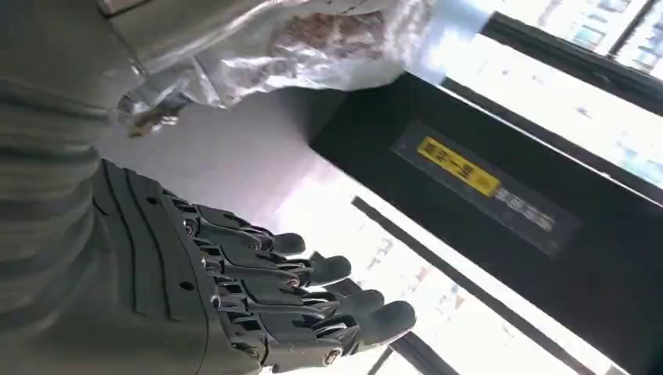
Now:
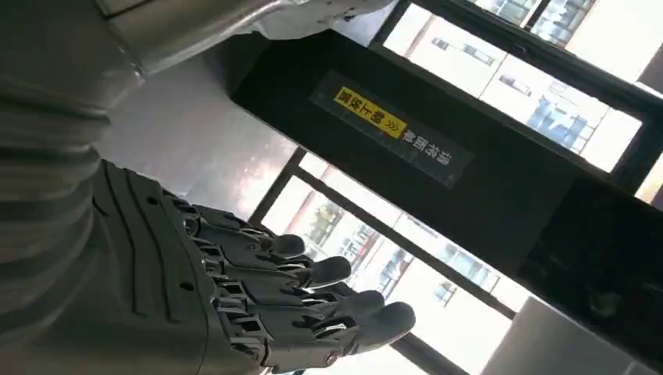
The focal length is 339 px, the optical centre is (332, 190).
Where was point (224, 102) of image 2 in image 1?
[301, 149]
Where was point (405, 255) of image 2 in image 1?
[459, 290]
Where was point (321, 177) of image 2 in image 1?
[379, 208]
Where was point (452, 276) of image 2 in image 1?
[514, 320]
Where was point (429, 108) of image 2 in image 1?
[527, 165]
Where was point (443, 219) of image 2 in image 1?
[543, 293]
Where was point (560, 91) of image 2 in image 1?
[648, 121]
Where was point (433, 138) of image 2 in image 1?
[532, 200]
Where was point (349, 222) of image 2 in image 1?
[401, 251]
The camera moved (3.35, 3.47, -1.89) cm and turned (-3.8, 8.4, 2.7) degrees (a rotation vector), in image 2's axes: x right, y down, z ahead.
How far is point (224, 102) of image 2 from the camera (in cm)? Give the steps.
Match in image 1: (301, 149)
Lens distortion: small
Corrected for the turn = (301, 149) rotated by (3.8, -8.4, -2.7) degrees = (247, 127)
Shift in y = 127 − 102 = 25 px
Pixels from centre = 127 − 190 = -63 px
Depth = (focal length × move down − pixels from centre × move ahead) ÷ shift = (339 × 3.47 − (-63) × (-1.89)) ÷ 25 = (1176.33 − 119.07) ÷ 25 = 1057.26 ÷ 25 = 42.3 cm
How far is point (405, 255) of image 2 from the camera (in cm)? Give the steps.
Match in image 1: (459, 290)
Lens distortion: small
Corrected for the turn = (459, 290) rotated by (3.8, -8.4, -2.7) degrees = (407, 258)
Shift in y = 258 − 255 = 3 px, too small to triangulate
Estimated depth ≈ 248.3 cm
